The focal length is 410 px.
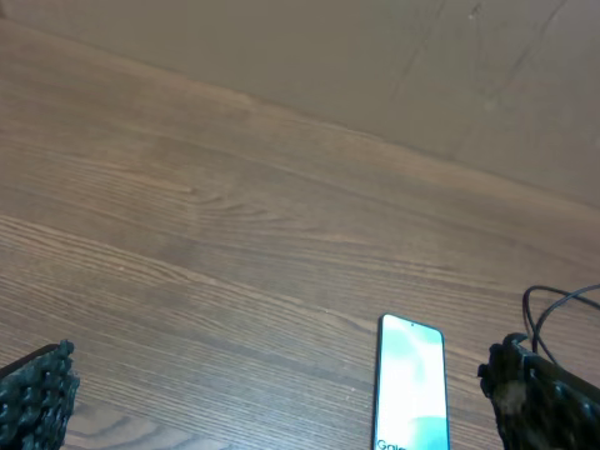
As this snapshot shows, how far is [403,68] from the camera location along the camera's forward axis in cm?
64.0

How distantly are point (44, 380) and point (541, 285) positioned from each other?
2.142 ft

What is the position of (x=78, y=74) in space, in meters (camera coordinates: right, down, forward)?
(-0.347, -0.236, 0.607)

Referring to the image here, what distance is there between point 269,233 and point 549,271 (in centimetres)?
42.1

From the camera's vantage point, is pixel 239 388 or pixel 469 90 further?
pixel 469 90

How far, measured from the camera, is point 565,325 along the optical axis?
22.05 inches

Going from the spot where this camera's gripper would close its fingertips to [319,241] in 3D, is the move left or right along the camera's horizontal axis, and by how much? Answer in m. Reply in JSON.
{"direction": "right", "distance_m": 0.032}

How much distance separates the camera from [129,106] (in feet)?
1.940

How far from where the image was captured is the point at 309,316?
453mm

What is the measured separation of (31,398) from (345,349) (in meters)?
0.394

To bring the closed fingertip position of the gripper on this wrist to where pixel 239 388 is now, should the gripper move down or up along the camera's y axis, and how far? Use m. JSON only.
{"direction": "down", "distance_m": 0.121}

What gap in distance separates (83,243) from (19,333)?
11.1 centimetres

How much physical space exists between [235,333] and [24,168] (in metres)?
0.327

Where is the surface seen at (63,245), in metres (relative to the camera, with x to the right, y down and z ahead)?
(-0.256, 0.022, 0.418)

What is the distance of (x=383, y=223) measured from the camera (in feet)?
1.919

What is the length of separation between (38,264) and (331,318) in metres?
0.318

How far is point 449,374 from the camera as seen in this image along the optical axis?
45.9cm

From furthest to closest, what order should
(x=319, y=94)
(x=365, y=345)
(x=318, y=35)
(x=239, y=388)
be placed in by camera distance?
(x=319, y=94)
(x=318, y=35)
(x=365, y=345)
(x=239, y=388)

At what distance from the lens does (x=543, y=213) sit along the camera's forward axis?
0.713 meters

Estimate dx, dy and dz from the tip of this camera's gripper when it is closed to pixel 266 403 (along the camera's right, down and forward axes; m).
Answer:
(-0.023, 0.134, 0.285)

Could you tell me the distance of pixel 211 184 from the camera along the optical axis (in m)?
0.538

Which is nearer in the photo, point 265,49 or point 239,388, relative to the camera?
point 239,388

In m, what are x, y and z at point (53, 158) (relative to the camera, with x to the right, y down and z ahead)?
(-0.312, -0.085, 0.488)

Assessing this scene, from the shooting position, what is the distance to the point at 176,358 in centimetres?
38.0

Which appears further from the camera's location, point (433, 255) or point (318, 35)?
point (318, 35)

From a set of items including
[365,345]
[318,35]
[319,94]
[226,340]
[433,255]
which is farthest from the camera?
[319,94]

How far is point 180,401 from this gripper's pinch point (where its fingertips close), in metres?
0.307
